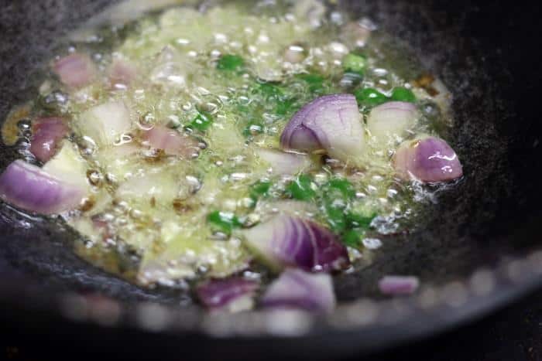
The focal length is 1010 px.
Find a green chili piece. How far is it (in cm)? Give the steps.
Location: (224, 221)
Edge pixels: (207, 216), (240, 226)
Apparent size = sqrt((240 - 207)^2 + (226 - 216)^2) = 34 px
Actual size ≈ 1.0 cm
Depth = focal length * actual size / apparent size = 1010 * 1.0 / 34 = 29.7 cm
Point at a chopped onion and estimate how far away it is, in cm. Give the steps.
Location: (297, 244)
Edge pixels: (243, 231), (348, 257)
Apparent size = sqrt((348 - 243)^2 + (257 - 231)^2) = 108 px
Actual size ≈ 3.0 cm
Depth = focal length * actual size / apparent size = 1010 * 3.0 / 108 = 28.1 cm
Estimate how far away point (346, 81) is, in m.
0.34
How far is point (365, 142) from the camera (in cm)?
31.5
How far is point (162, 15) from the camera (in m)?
0.37
